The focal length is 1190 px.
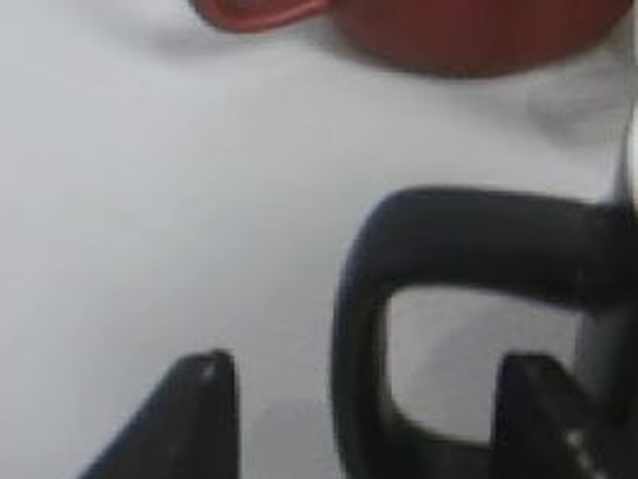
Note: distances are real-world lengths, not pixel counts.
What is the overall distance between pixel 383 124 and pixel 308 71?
0.095ft

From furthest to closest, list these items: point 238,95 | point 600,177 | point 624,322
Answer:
point 238,95 > point 600,177 > point 624,322

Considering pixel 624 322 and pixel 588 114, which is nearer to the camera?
pixel 624 322

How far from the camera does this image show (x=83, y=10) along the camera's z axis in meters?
0.311

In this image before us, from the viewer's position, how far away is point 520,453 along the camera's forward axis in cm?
10.1

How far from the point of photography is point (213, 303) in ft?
0.747

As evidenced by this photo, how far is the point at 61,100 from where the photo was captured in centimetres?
28.1

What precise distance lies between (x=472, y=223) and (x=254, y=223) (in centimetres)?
11.3

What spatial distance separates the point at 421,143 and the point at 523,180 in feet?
0.080

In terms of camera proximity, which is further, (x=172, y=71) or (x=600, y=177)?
(x=172, y=71)

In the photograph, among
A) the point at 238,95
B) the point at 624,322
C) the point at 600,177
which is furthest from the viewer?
the point at 238,95

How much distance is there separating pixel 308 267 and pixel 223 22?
67mm

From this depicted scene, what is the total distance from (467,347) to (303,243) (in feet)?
0.139

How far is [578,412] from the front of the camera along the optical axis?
10.4cm

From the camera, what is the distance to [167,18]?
30.6 centimetres

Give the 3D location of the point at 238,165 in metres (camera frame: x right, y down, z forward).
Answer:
(-0.018, -0.016, 0.258)

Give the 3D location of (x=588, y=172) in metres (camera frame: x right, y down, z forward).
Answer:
(0.057, -0.014, 0.250)

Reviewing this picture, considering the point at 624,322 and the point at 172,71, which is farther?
the point at 172,71

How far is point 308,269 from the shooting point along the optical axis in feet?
0.763

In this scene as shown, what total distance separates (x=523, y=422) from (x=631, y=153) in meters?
0.035

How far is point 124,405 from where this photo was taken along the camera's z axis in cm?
21.1

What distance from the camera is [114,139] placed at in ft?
0.880

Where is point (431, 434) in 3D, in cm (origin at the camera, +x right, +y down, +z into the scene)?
(1.5, 2.6, 16.5)
